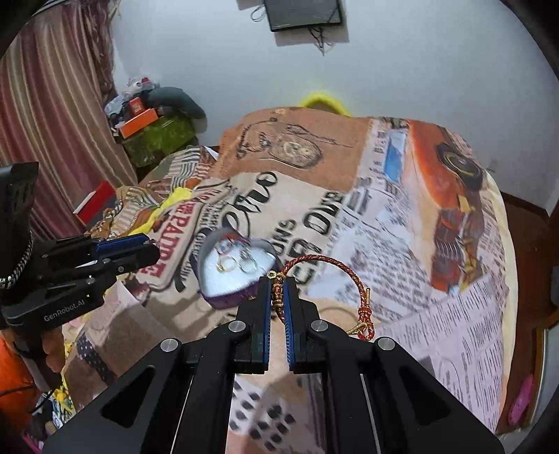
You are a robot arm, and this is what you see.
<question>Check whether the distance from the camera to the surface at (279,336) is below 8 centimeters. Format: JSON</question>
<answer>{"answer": false}</answer>
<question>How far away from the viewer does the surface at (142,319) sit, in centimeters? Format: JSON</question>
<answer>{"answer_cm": 22.6}</answer>
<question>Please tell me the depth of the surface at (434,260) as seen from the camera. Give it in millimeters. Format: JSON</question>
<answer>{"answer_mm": 239}</answer>
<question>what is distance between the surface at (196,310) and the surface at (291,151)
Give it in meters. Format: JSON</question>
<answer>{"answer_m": 0.404}</answer>
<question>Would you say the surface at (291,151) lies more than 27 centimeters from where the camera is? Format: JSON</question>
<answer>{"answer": true}</answer>
